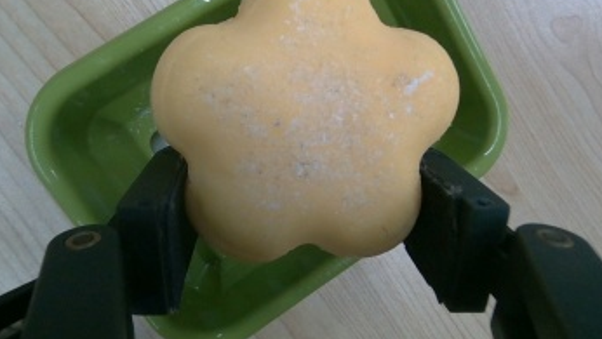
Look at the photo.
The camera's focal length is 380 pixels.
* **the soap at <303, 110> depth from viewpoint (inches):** 2.5
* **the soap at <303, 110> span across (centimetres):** 5.5
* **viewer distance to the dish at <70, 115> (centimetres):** 10.5
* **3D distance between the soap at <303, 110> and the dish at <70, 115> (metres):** 0.075
